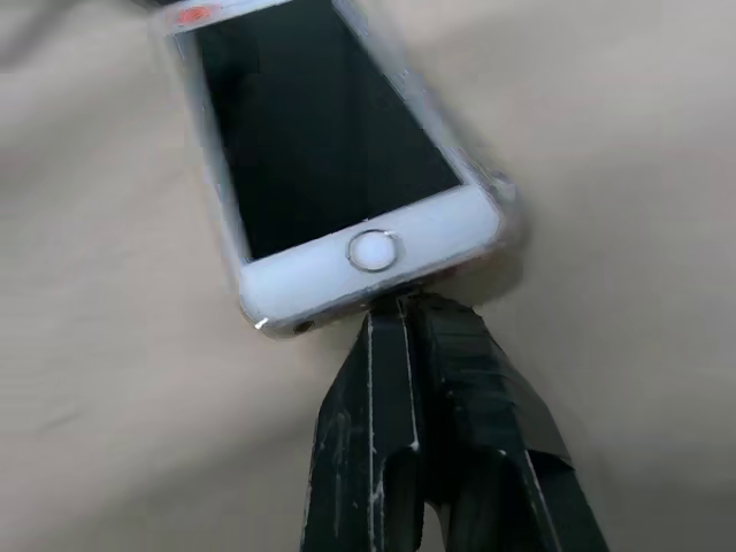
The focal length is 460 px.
Depth of the home button at [370, 250] from the viewer? Use inches. Number only.

3.7

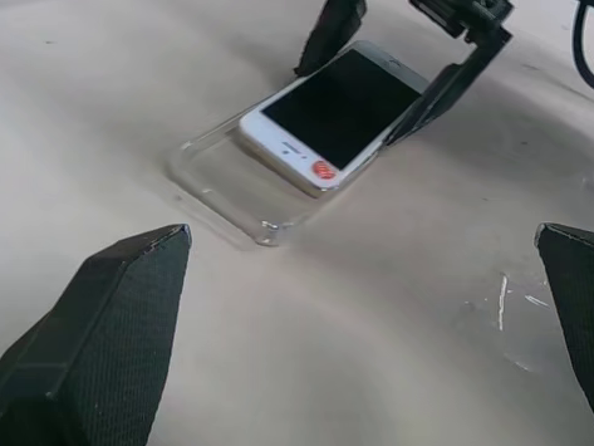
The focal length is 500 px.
Depth of the spot at [363, 367] from the viewer? Use inches. Number only.

6.5

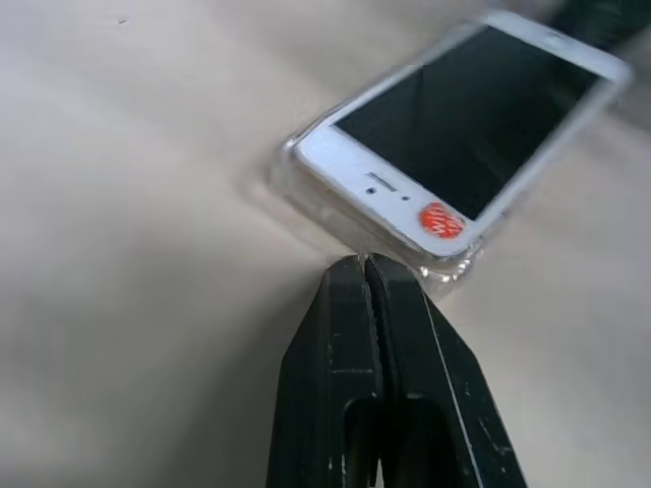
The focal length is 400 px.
Depth of the spot at [278, 119] from the viewer? Use inches. Number only.

5.1

